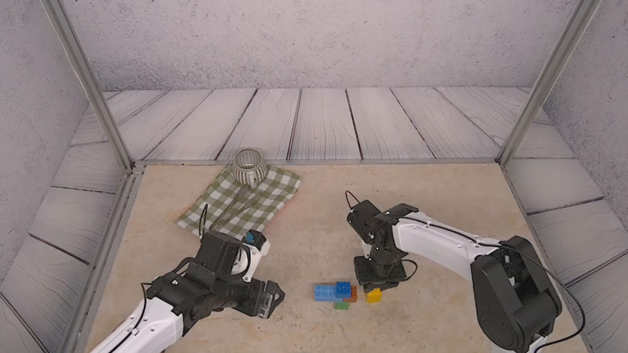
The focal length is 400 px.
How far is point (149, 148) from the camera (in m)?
1.235
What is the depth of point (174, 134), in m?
1.199
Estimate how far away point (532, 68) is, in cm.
103.2
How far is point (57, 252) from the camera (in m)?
0.911
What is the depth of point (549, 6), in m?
0.916
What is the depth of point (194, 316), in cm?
56.8
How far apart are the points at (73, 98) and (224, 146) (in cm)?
42.3
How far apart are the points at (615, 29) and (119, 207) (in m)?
1.298
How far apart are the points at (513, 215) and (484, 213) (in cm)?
7.6
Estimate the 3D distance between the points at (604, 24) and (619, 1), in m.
0.052
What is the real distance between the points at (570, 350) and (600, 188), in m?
0.362
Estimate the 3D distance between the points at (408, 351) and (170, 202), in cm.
73.5
